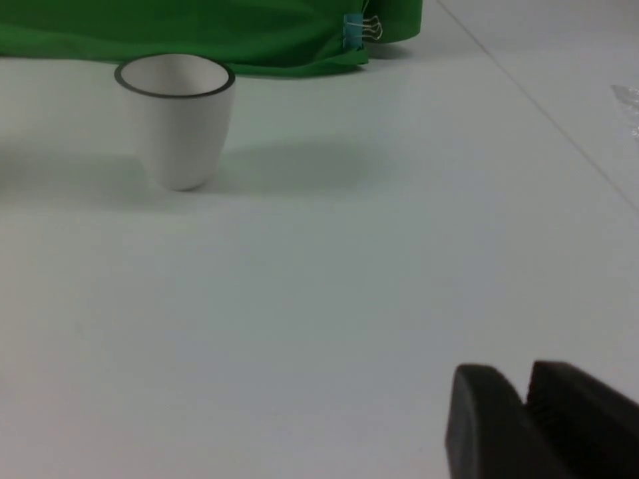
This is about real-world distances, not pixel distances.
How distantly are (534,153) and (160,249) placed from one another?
1.113 feet

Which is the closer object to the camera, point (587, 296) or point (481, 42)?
point (587, 296)

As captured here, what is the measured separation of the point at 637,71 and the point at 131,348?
689 mm

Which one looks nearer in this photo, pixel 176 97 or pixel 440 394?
pixel 440 394

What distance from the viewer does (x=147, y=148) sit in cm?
38.9

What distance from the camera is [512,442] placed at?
8.7 centimetres

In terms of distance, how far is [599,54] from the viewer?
778 millimetres

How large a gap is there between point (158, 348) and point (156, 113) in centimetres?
14.6

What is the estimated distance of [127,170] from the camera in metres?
0.446

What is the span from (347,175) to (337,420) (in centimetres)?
23.3

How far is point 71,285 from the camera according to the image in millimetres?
339

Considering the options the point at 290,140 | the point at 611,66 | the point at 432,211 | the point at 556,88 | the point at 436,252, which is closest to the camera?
the point at 436,252

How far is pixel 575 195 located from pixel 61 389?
1.286ft

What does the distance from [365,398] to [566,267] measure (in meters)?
0.186

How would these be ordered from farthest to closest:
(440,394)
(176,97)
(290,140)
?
1. (290,140)
2. (176,97)
3. (440,394)

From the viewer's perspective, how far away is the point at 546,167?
1.689 ft

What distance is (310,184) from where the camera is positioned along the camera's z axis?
45.7 centimetres

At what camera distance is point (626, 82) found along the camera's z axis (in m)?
0.704

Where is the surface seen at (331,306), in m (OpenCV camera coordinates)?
(0.007, 0.039, 0.348)

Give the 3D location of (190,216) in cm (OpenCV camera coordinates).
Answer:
(-8.8, -1.6, 40.6)

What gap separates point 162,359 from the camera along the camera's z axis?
0.302 meters

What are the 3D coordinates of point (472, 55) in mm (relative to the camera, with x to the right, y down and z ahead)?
(180, -218, 730)

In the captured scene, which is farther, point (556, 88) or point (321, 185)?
point (556, 88)
